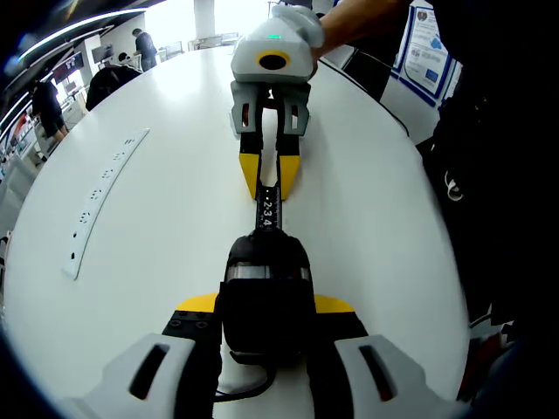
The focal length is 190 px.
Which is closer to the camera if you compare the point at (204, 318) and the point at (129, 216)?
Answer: The point at (204, 318).
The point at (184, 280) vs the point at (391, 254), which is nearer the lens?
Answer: The point at (184, 280).
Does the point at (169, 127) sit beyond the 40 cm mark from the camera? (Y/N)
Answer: N.
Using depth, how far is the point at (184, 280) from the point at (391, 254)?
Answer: Approx. 21.6 cm.
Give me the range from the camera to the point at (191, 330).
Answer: Approx. 6.5 cm.
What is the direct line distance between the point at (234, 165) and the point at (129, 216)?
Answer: Approx. 14.9 cm.
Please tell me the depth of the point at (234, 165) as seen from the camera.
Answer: Approx. 22.5 cm.
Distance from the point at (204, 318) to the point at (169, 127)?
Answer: Approx. 32.7 cm.
